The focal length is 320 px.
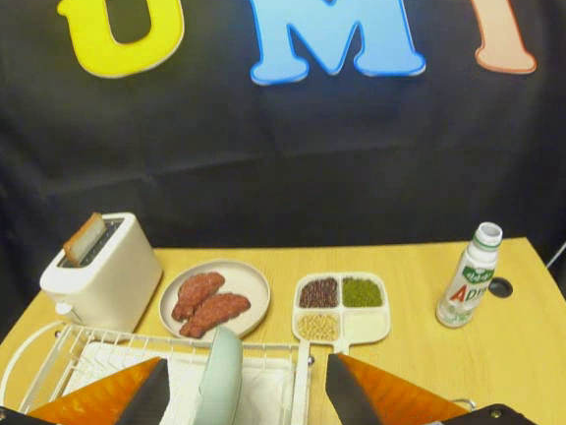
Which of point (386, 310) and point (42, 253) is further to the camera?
point (42, 253)

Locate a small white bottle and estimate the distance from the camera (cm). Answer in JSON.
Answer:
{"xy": [468, 280], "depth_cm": 39.1}

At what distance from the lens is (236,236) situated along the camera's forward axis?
2.630 feet

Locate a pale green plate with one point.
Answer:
(214,403)

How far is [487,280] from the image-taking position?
383 mm

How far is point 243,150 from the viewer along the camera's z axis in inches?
26.93

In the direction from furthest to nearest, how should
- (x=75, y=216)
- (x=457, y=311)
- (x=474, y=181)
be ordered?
(x=75, y=216) → (x=474, y=181) → (x=457, y=311)

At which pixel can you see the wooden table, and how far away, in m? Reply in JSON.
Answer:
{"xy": [499, 359], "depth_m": 0.369}

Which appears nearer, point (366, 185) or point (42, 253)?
point (366, 185)

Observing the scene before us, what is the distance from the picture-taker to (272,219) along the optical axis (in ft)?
2.54

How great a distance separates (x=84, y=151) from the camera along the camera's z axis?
67.6 cm

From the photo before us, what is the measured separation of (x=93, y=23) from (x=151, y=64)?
0.20 meters

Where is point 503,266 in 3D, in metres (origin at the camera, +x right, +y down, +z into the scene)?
(0.473, 0.118, 0.559)

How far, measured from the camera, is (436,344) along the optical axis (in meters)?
0.42

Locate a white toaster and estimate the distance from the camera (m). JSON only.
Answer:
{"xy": [101, 275], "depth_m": 0.437}

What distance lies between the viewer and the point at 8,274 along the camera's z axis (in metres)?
0.72

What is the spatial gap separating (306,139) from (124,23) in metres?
0.50

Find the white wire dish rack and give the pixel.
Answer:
(293, 418)

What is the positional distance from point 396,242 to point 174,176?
577 millimetres

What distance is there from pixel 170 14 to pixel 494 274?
35.13 inches

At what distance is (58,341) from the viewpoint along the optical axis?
1.216 ft

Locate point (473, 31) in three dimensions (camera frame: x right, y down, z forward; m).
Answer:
(0.416, -0.447, 0.488)
